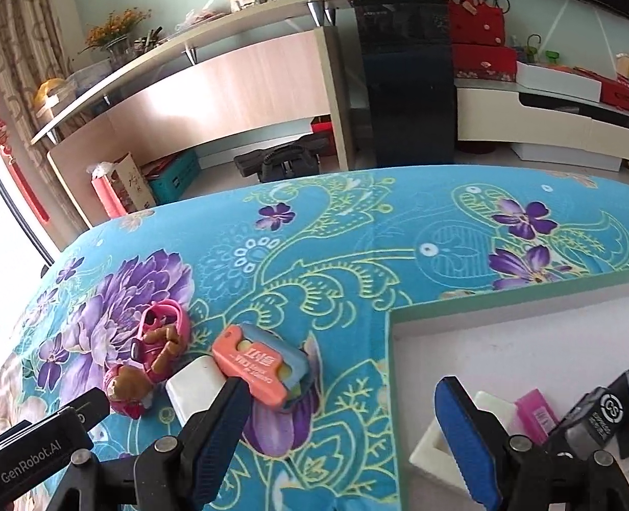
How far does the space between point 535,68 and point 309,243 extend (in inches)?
51.01

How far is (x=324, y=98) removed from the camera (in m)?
1.226

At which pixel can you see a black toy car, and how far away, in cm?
[587,419], 9.0 cm

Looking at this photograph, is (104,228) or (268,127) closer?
(104,228)

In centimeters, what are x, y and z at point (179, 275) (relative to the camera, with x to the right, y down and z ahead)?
(-13.7, 1.7, 29.8)

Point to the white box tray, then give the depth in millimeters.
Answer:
[536,307], 170 millimeters

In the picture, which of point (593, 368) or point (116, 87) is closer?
point (593, 368)

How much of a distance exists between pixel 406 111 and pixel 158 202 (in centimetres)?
122.0

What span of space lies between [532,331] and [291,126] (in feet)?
4.949

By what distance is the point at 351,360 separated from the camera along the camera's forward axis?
7.58 inches

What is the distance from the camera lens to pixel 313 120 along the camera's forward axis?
1.366 metres

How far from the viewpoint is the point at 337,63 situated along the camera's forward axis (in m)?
0.921

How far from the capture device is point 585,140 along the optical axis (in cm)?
91.8

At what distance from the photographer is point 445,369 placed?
6.59 inches

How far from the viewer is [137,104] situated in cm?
127.2

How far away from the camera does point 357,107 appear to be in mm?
1319

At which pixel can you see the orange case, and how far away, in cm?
(260, 365), 18.4 cm

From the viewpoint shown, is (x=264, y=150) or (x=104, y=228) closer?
(x=104, y=228)

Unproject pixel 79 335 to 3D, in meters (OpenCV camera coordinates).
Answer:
(-0.266, 0.076, 0.270)

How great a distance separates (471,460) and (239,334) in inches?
6.68
